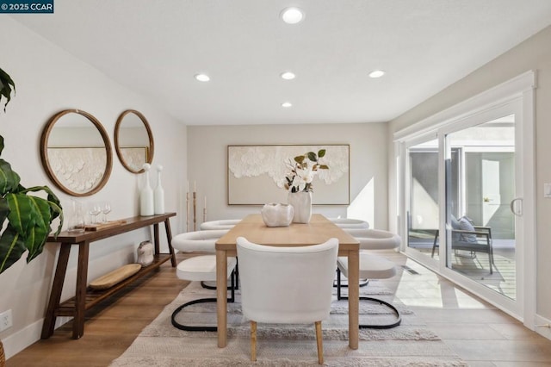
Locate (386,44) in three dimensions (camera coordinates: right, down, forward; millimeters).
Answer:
(904, -1127, 2061)

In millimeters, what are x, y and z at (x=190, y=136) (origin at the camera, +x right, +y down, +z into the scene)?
(-1609, -890, 4820)

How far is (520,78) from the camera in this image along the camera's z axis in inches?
79.6

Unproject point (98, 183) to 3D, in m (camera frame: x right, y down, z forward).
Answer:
(-1.76, 0.00, 2.53)

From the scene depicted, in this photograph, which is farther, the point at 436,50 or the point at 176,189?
the point at 176,189

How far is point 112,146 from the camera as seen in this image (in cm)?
275

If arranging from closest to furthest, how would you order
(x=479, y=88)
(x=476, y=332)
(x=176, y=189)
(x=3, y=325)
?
(x=3, y=325) < (x=476, y=332) < (x=479, y=88) < (x=176, y=189)

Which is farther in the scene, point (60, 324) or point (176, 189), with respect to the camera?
point (176, 189)

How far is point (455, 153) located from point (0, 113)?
410cm

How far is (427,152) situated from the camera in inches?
142

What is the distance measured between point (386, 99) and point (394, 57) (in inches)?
46.9

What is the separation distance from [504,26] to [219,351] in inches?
120

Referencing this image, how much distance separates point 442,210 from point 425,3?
2392mm

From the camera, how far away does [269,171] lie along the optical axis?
15.4 ft

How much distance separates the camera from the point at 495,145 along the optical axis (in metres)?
2.40

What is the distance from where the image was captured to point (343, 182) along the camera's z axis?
15.2 ft

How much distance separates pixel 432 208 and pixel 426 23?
101 inches

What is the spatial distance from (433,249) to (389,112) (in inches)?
83.2

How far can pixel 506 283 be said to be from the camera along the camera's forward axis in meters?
2.31

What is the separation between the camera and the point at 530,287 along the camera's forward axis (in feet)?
6.48

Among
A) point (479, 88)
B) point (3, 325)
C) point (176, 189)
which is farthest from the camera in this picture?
point (176, 189)

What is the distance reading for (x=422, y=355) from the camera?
1688mm

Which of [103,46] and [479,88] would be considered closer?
[103,46]
